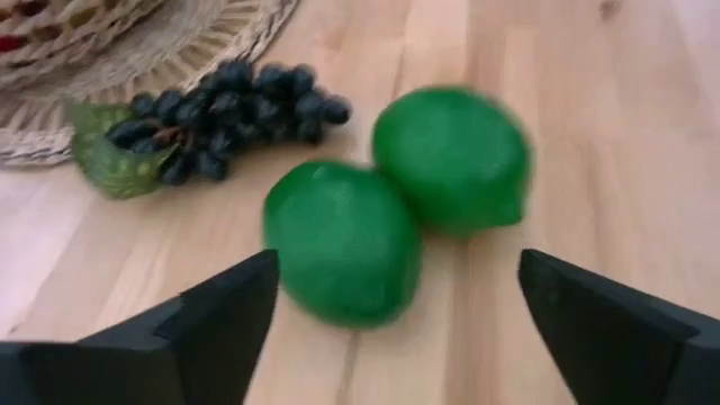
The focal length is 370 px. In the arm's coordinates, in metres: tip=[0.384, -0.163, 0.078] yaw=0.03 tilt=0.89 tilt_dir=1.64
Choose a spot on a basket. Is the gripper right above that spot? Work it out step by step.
Basket: at (53, 29)
Where the gripper would land: (394, 303)
Offset right in the image ≈ -0.219 m
Offset up in the image ≈ 0.186 m
Image right, in the arm's axes = (cos(yaw), sin(yaw)) = (cos(0.03), sin(0.03)) = (1.000, 0.030)
Image up, in the arm's axes = (-sin(yaw), cos(yaw)) = (-0.030, 1.000)
Move = offset right · image right + offset up · image up = -0.219 · (1.000, 0.030) + 0.186 · (-0.030, 1.000) = (-0.225, 0.179) m
Target = tip + move = (0.384, -0.163) + (-0.225, 0.179) = (0.159, 0.016) m
Distance to move = √((-0.225)² + 0.179²) = 0.288 m
Lined up (within 0.02 m)? 0.288 ≥ 0.02, so no
